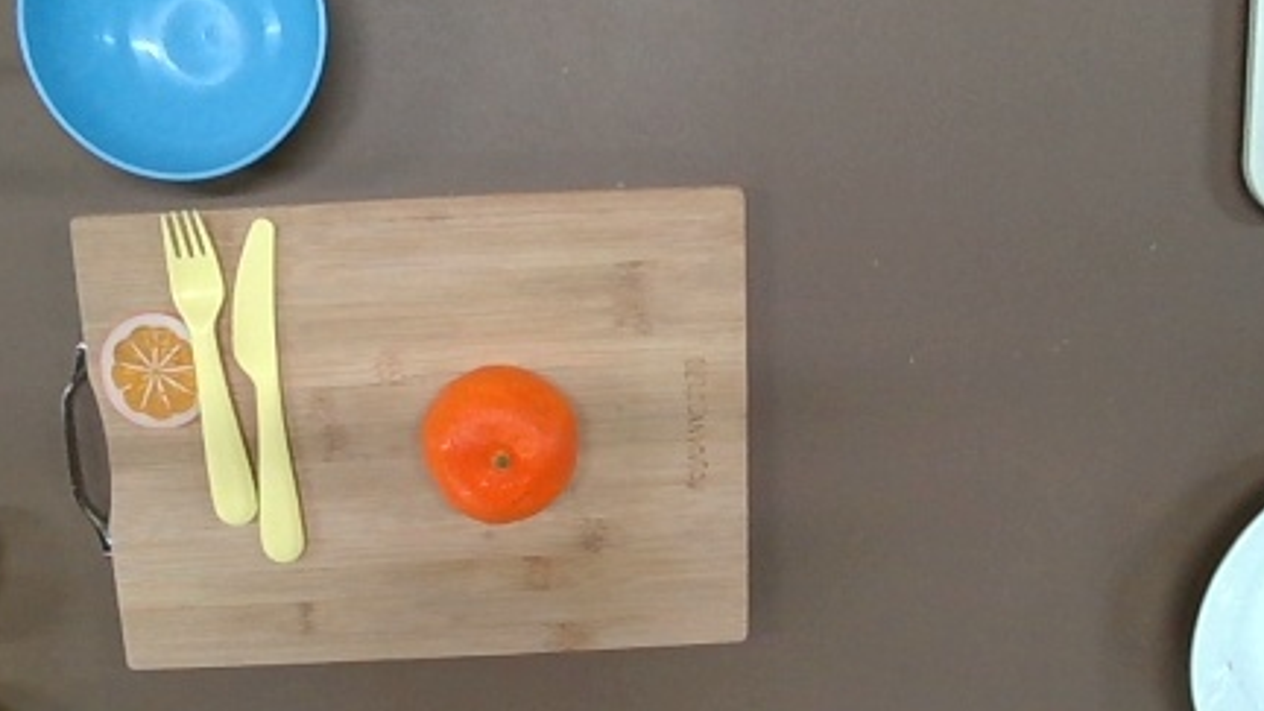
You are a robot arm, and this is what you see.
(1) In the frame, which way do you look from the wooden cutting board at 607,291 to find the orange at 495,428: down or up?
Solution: Down
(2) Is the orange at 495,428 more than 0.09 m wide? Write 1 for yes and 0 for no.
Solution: 0
